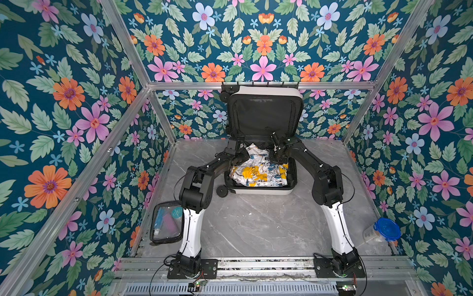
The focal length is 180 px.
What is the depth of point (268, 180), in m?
0.926
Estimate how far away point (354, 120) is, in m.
1.122
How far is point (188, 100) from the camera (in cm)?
102.0
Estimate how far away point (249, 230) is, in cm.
85.7
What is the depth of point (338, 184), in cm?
62.6
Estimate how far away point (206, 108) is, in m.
1.068
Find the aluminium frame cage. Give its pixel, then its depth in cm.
(81, 182), 56.8 cm
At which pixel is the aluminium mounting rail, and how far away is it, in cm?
(128, 270), 76.3 cm
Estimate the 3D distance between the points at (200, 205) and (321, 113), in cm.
89.9
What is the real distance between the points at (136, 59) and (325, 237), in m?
1.201
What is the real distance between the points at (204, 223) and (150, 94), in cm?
72.3
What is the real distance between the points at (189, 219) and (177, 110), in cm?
72.2
